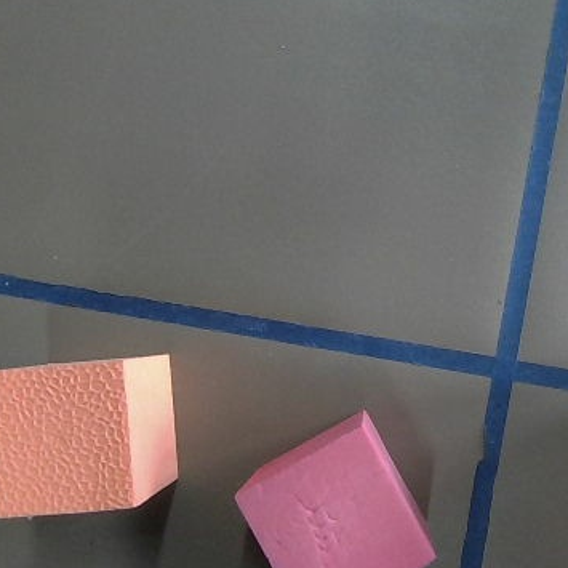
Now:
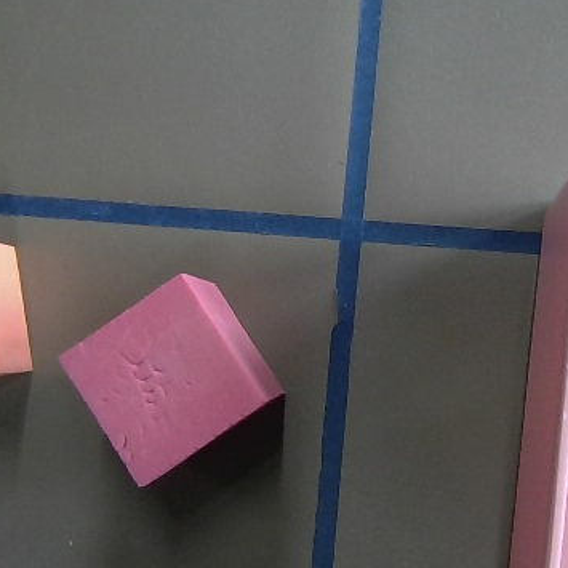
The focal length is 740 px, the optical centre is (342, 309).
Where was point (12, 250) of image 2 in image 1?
[167, 359]
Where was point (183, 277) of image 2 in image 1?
[363, 428]
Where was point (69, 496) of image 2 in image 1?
out of view
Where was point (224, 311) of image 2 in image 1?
[382, 447]
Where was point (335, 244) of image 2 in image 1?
[486, 381]
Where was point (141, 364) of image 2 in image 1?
[316, 510]
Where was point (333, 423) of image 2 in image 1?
[471, 556]
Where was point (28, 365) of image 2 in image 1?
[175, 474]
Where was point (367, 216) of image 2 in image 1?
[521, 357]
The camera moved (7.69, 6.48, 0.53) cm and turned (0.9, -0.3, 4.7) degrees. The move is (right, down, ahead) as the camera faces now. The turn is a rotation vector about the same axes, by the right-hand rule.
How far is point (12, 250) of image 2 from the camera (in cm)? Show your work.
Match in image 1: (167, 359)
Lens distortion: small
Without the rotation = (167, 359) rotated by (-0.9, 0.3, -4.7) degrees = (176, 385)
Shift in x = 176 - 12 = 164 px
Pixels from centre = 176 - 342 = -166 px
Depth = (focal length × move right - pixels from centre × move ahead) / shift = (740 × 7.69 - (-166) × 0.53) / 164 = (5690.6 - (-87.98)) / 164 = 5778.58 / 164 = 35.2 cm
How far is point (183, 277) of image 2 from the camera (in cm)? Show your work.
Match in image 1: (363, 428)
Lens distortion: small
Without the rotation = (363, 428) rotated by (-0.9, 0.3, -4.7) degrees = (377, 438)
Shift in x = 377 - 183 = 194 px
Pixels from centre = 377 - 342 = 35 px
Depth = (focal length × move right - pixels from centre × move ahead) / shift = (740 × 7.69 - 35 × 0.53) / 194 = (5690.6 - 18.55) / 194 = 5672.05 / 194 = 29.2 cm
